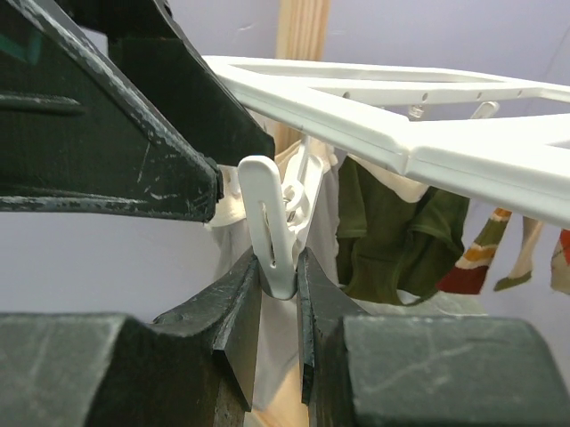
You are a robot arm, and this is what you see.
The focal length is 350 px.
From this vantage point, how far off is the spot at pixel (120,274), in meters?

It's about 0.523 meters away.

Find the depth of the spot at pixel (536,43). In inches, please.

Close to 18.9 inches.

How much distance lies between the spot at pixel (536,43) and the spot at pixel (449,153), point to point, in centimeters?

About 53.2 centimeters, straight-line.

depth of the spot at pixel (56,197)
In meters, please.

It's about 0.082 meters away.

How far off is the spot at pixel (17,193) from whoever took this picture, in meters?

The camera is 0.080 meters from the spot at pixel (17,193).

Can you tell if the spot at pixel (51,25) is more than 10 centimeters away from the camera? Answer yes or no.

no

